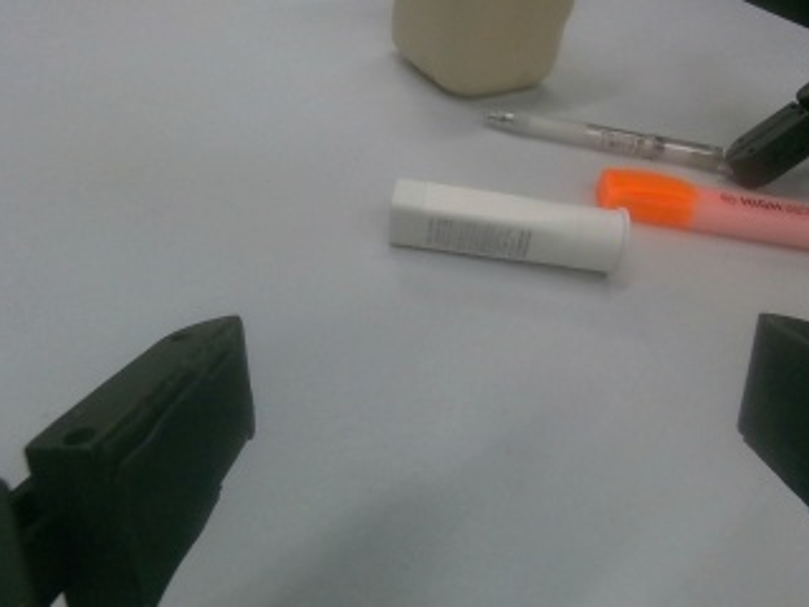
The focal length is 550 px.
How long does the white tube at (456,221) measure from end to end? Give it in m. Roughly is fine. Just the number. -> 0.09
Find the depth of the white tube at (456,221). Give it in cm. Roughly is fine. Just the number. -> 20
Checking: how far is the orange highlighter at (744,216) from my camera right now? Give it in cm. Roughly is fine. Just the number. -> 25
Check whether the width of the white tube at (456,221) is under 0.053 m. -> Yes
